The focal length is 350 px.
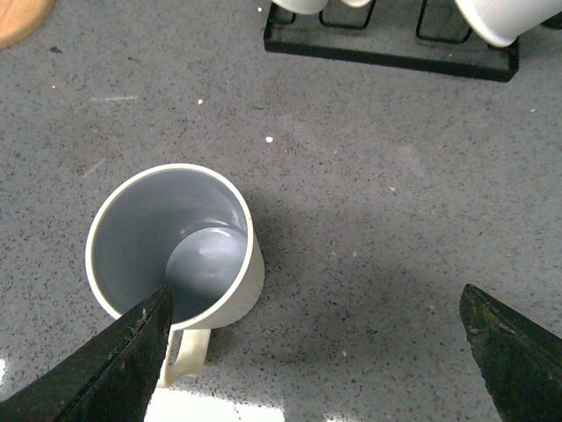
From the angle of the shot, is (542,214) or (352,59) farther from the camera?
(352,59)

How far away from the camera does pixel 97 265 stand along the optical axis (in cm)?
16.6

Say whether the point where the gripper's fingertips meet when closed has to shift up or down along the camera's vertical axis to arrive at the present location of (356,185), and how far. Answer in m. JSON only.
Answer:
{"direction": "up", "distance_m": 0.046}

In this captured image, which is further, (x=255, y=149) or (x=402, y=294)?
(x=255, y=149)

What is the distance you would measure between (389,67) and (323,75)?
0.061 meters

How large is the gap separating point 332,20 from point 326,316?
274 millimetres

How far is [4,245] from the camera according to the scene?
0.270 metres

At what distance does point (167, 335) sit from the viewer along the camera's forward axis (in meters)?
0.094

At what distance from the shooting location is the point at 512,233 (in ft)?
0.848

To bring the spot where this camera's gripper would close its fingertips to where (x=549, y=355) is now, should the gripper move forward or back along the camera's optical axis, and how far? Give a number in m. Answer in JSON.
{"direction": "back", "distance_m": 0.030}

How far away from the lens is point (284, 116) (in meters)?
0.303

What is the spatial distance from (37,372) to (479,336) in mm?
274

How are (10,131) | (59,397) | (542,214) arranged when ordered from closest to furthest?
(59,397), (542,214), (10,131)

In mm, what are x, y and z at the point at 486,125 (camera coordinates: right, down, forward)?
(173, -76, 293)

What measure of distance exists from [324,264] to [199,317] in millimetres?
123

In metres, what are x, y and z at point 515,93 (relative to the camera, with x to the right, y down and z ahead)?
(0.205, -0.107, 0.304)

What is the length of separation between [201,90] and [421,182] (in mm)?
207

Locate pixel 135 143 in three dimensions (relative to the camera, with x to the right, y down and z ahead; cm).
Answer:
(-12.5, -6.1, 29.8)

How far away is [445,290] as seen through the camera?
24.6cm

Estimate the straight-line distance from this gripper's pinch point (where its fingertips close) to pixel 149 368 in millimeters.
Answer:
45

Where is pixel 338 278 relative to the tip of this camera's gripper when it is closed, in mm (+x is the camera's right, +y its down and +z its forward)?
(33, 23, 152)

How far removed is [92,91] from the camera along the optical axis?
321 millimetres

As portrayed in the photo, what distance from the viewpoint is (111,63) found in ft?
1.092

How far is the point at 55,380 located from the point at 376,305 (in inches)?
8.40

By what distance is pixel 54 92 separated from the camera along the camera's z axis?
12.71 inches

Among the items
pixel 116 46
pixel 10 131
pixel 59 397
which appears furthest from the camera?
pixel 116 46

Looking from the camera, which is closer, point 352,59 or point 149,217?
point 149,217
